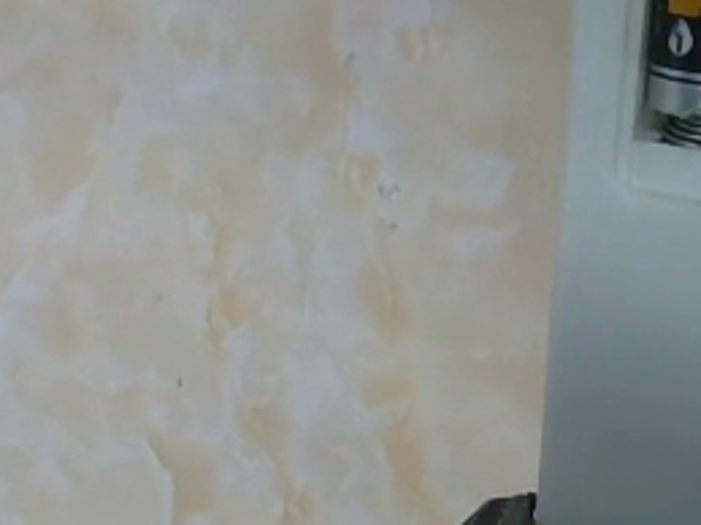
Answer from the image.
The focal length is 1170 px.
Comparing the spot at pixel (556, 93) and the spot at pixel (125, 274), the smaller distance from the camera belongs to the spot at pixel (556, 93).
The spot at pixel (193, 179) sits 27.9 centimeters from the camera.
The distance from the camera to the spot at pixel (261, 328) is 27.3 centimeters.
